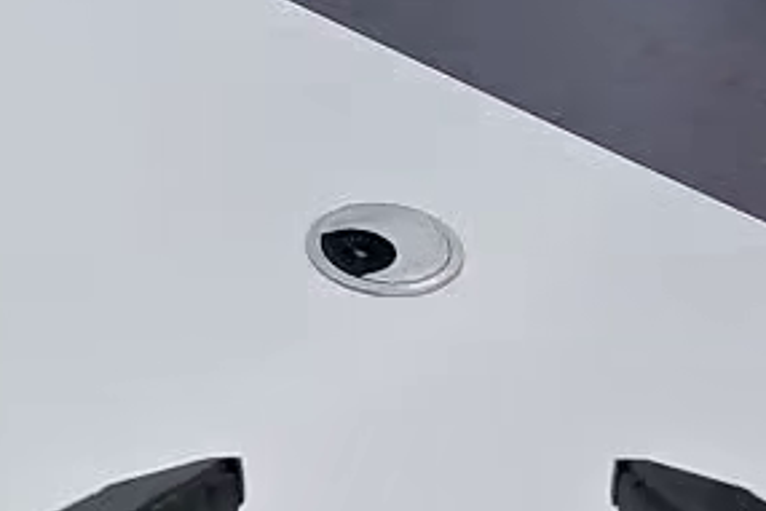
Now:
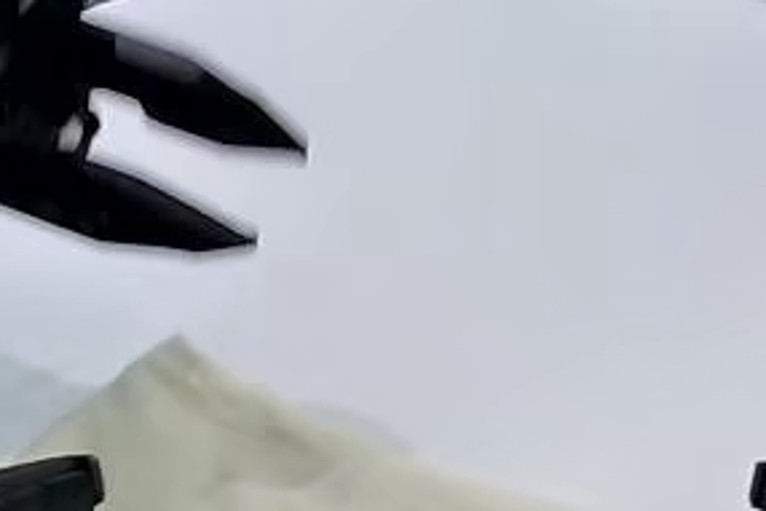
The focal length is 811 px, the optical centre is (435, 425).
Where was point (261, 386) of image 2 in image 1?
out of view
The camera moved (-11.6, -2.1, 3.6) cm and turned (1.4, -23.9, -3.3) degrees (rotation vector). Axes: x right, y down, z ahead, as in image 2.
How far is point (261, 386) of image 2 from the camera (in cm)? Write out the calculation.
In image 1: out of view, so can't triangulate
Estimated depth: about 28.9 cm
